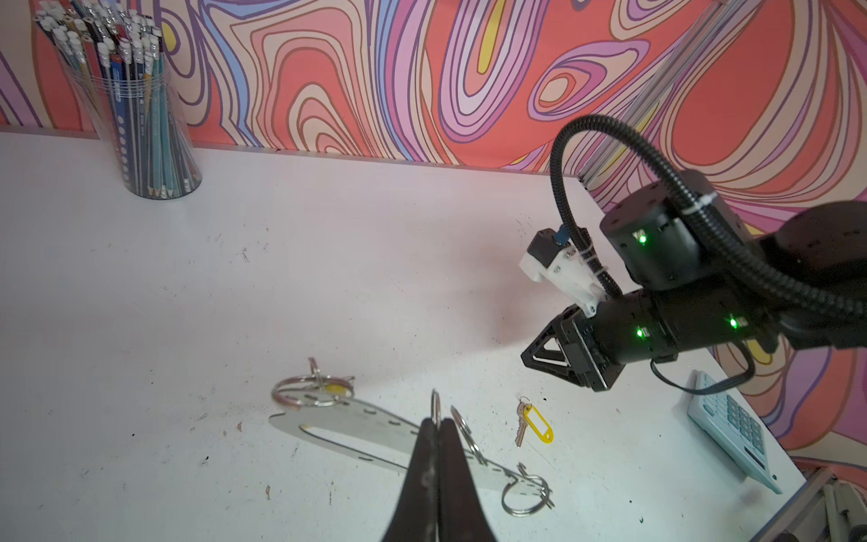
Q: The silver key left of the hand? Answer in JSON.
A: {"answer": false}
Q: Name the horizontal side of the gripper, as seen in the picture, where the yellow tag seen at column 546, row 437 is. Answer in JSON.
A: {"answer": "right"}
